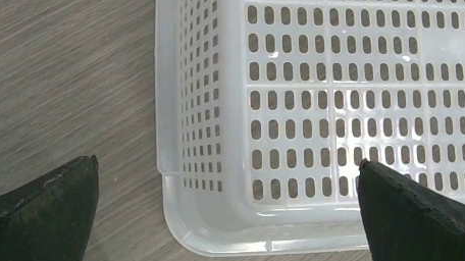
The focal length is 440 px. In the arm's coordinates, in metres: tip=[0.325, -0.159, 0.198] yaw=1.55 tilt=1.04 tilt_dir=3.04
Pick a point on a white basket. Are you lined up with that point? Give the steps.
White basket: pixel (404, 31)
Going straight down, the gripper lands at: (202, 177)
Gap right in the image ~ 0.111 m
Gap up in the image ~ 0.082 m
Image right, in the arm's axes = (cos(yaw), sin(yaw)) = (cos(1.55), sin(1.55)) = (0.021, 1.000)
Image up, in the arm's axes = (-sin(yaw), cos(yaw)) = (-1.000, 0.021)
Move = gap right * image right + gap up * image up = 0.111 * (0.021, 1.000) + 0.082 * (-1.000, 0.021) = (-0.080, 0.113) m
New position = tip + move = (0.325, -0.159) + (-0.080, 0.113) = (0.245, -0.046) m
Distance to move = sqrt((-0.080)**2 + 0.113**2) = 0.138 m
Lined up (within 0.02 m)? 0.138 >= 0.02, so no
